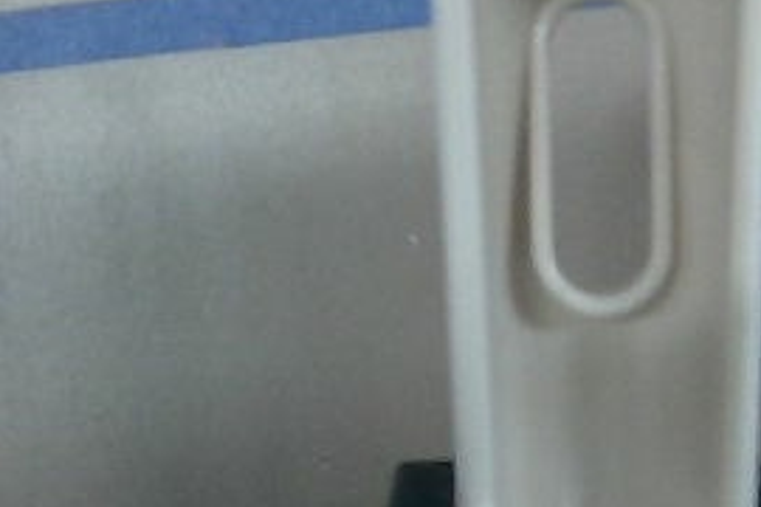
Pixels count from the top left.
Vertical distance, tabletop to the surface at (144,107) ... 0 cm
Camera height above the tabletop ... 21 cm
